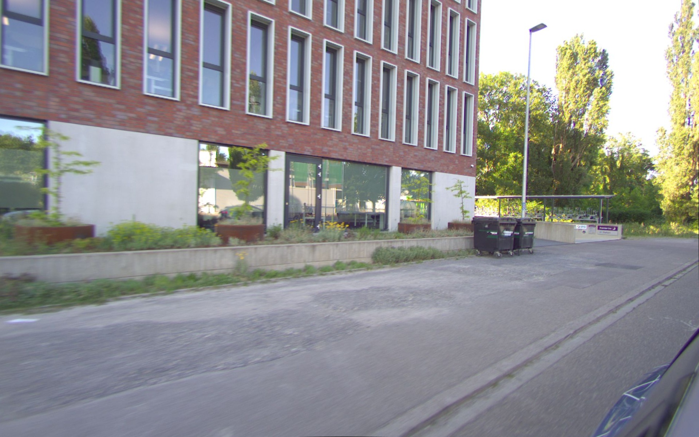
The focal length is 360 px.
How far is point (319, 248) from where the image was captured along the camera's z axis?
8.99m

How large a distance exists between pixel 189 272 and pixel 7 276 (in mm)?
2632

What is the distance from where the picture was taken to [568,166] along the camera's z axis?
2092 inches

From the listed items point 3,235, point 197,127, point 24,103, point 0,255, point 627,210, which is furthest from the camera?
point 627,210

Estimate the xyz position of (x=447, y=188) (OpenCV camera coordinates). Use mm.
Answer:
(4787, -1142, 16829)

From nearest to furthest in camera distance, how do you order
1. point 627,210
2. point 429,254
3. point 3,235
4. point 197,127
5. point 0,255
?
point 0,255 < point 3,235 < point 197,127 < point 429,254 < point 627,210

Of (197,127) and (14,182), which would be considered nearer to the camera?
(14,182)

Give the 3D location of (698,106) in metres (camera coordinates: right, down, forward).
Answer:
(41.01, -12.03, 41.95)

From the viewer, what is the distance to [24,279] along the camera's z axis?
5558 millimetres

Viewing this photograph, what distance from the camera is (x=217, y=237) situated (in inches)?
311

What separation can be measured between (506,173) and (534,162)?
8648 millimetres

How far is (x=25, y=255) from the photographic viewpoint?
601cm

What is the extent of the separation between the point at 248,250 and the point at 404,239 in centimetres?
489

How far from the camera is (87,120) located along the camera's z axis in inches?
334

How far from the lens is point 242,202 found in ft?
29.4

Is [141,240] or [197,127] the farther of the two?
[197,127]

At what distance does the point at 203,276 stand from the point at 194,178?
387 centimetres

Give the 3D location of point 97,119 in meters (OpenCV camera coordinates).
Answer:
(-5.90, -2.17, 8.61)

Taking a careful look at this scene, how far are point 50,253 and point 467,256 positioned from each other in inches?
414

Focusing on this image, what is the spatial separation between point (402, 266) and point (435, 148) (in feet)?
26.9

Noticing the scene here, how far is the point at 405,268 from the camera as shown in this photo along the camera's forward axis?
906 centimetres

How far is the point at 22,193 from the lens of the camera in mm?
7991
